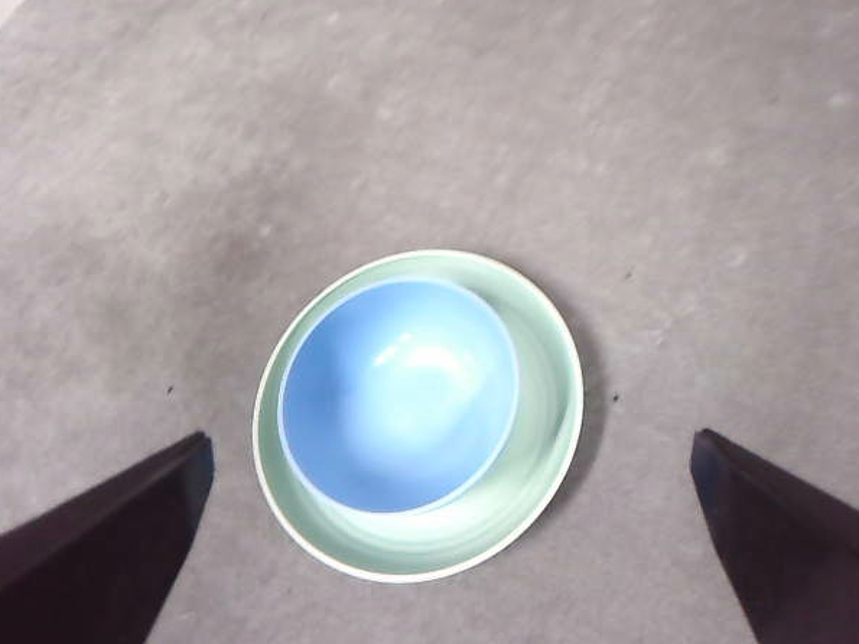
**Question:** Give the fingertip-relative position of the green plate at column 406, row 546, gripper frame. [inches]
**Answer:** left: 1.0 in / down: 7.6 in / forward: 7.4 in

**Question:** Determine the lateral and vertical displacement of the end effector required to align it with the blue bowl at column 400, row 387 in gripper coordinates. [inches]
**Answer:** left: 1.3 in / down: 5.2 in

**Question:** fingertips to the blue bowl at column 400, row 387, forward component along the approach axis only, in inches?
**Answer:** 10.2 in

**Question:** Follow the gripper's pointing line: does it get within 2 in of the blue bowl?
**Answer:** no

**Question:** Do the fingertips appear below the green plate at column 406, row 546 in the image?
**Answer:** no

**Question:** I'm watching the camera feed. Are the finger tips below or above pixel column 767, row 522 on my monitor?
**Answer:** above

